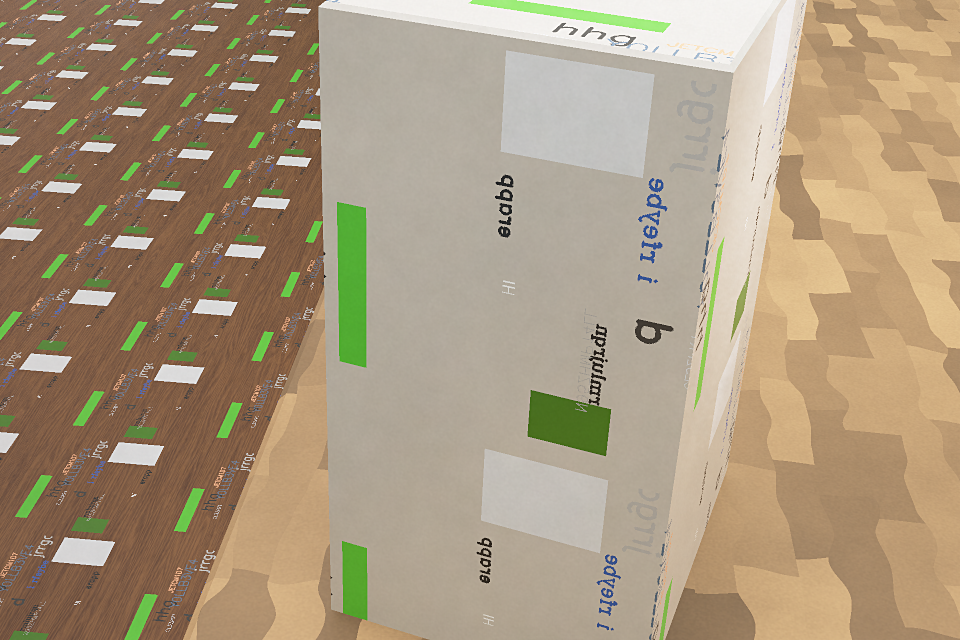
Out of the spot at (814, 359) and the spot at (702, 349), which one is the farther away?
spot at (814, 359)

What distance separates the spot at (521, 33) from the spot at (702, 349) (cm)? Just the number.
6.0

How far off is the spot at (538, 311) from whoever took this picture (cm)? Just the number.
20.5

